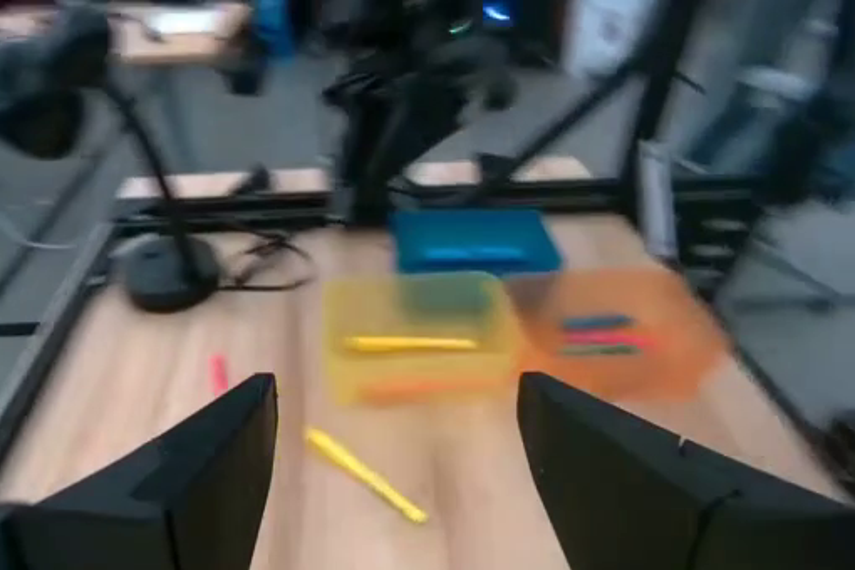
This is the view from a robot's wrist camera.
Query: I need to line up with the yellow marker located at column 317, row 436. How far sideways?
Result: 4.4 cm to the left, approximately.
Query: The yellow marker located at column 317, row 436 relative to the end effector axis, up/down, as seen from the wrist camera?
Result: Looks like 22.5 cm down.
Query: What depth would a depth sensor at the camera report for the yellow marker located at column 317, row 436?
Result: I'd estimate 49.6 cm.
